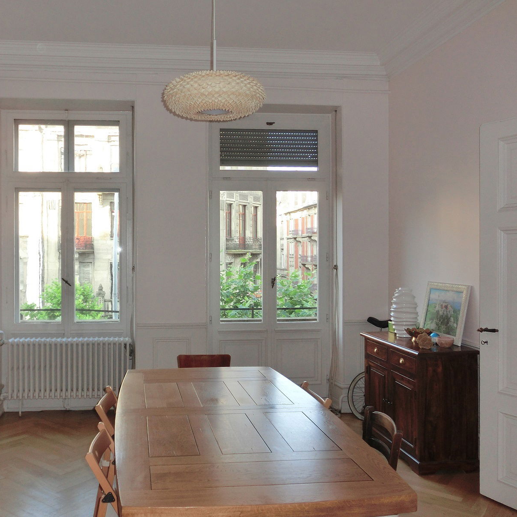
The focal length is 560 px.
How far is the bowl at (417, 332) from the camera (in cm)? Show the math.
Edge pixels: (405, 332), (433, 332)
Real size ≈ 21.9 cm
Size in the image = 433 − 405 = 28 px
Depth = focal length × real size ÷ size in the image = 560 × 21.9 ÷ 28 = 438.0 cm
